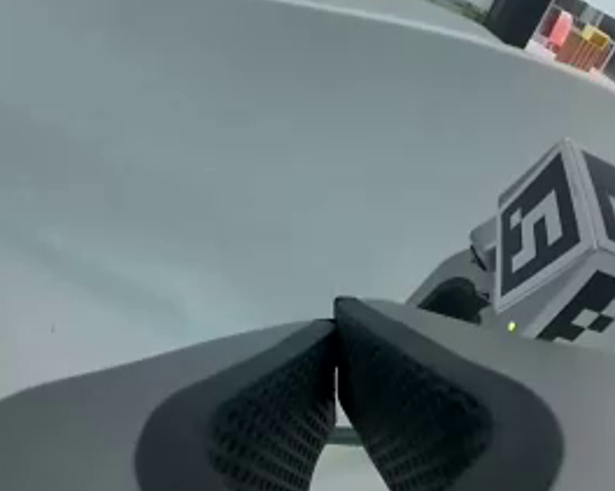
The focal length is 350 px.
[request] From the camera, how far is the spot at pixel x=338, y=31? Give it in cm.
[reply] ~35.2 cm.
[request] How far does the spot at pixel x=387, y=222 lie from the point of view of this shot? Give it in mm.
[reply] ~482 mm.
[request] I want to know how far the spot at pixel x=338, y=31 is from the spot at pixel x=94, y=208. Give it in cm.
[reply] ~47.7 cm.
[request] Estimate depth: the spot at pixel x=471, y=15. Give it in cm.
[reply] ~98.0 cm.
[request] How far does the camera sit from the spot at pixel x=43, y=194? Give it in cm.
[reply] ~53.7 cm.
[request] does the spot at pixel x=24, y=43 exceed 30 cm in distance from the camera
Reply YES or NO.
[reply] YES.
